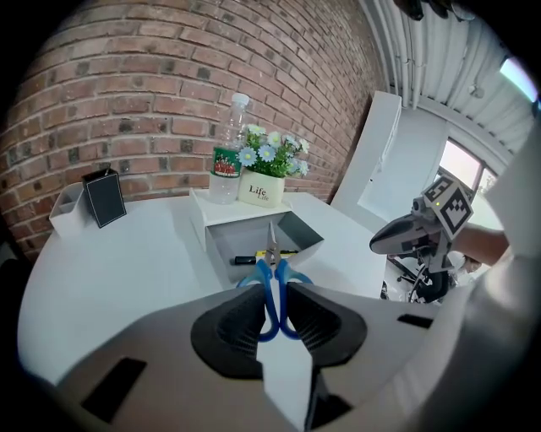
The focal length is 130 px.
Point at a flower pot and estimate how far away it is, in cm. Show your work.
Position in the image: (258, 189)
Edge pixels: (257, 205), (264, 175)
Apparent size = √((264 - 257)² + (205 - 175)²) = 31 px
Physical size ≈ 7.4 cm
Distance from the camera = focal length · physical size / apparent size = 130 · 7.4 / 31 = 31.0 cm
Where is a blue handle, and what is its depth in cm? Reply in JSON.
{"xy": [284, 273], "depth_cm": 11.6}
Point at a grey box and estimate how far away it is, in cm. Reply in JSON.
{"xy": [230, 240], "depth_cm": 27.0}
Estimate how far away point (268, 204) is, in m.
0.31
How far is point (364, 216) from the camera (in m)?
1.07
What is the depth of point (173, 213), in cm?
30.5
